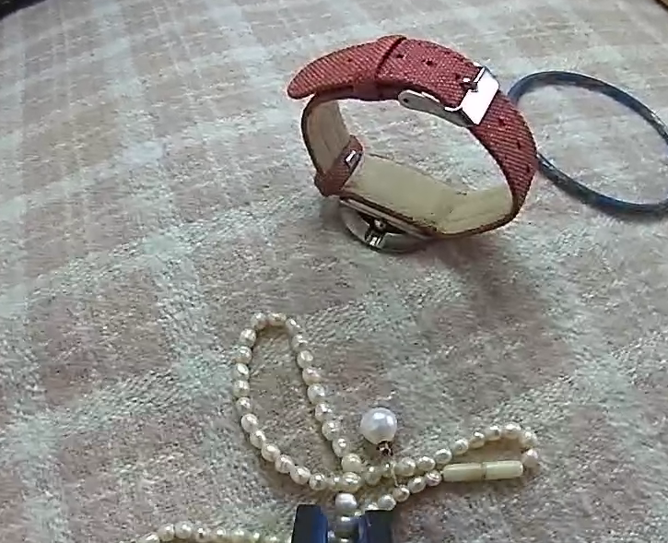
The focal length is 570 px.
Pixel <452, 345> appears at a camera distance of 13.8 centimeters.
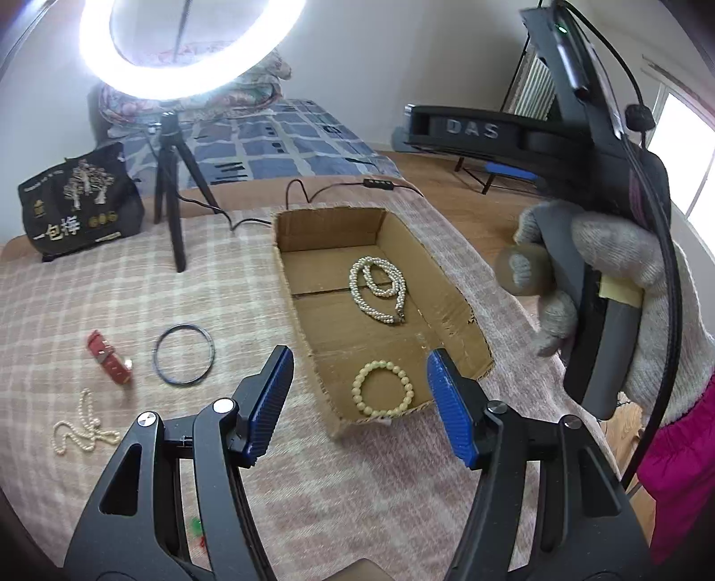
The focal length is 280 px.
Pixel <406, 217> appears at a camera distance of 49.9 centimeters.
